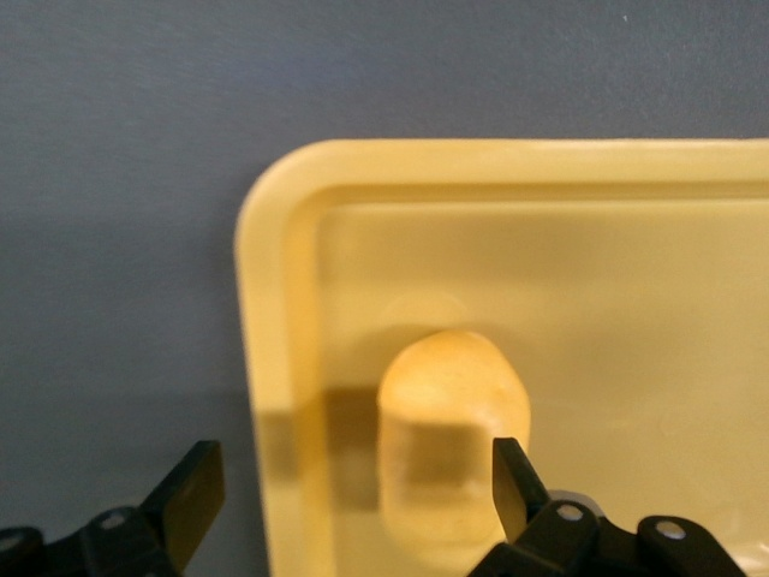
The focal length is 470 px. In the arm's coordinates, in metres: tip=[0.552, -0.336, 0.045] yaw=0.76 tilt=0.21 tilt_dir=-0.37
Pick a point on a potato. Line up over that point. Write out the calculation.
Potato: at (451, 409)
Going straight down, the gripper lands at: (355, 406)
Error right in the image ≈ 0.034 m
Error up in the image ≈ 0.016 m
Image right, in the arm's axes = (cos(yaw), sin(yaw)) = (cos(0.76), sin(0.76)) = (0.725, 0.689)
Image up, in the arm's axes = (-sin(yaw), cos(yaw)) = (-0.689, 0.725)
Move = error right * image right + error up * image up = 0.034 * (0.725, 0.689) + 0.016 * (-0.689, 0.725) = (0.014, 0.035) m
New position = tip + move = (0.552, -0.336) + (0.014, 0.035) = (0.566, -0.301) m
Distance to move = sqrt(0.014^2 + 0.035^2) = 0.038 m
Already lined up (within 0.02 m)? 0.038 >= 0.02, so no
